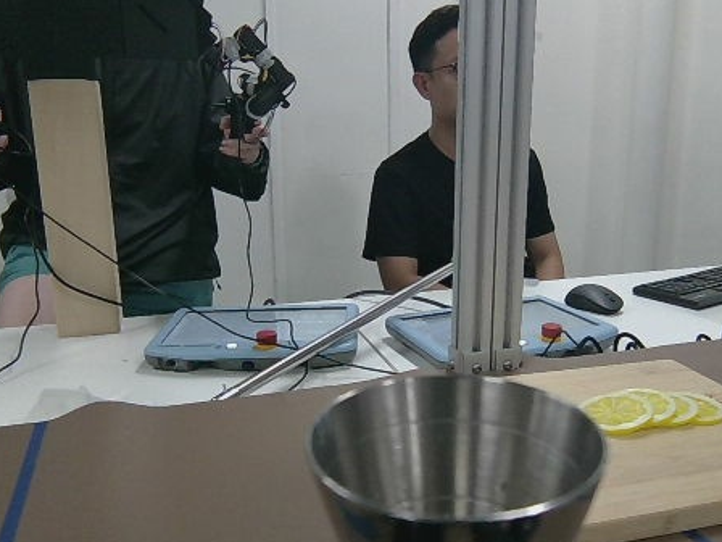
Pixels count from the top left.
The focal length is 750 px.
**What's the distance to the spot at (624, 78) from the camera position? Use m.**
2.77 m

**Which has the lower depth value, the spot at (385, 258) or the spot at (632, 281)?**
the spot at (632, 281)

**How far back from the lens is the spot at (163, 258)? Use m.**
1.59 m

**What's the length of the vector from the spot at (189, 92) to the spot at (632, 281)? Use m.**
1.00 m

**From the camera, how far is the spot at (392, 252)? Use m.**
1.77 m

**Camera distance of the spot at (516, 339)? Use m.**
0.71 m

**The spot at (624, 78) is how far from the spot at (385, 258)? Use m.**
1.53 m

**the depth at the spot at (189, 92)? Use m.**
1.61 m

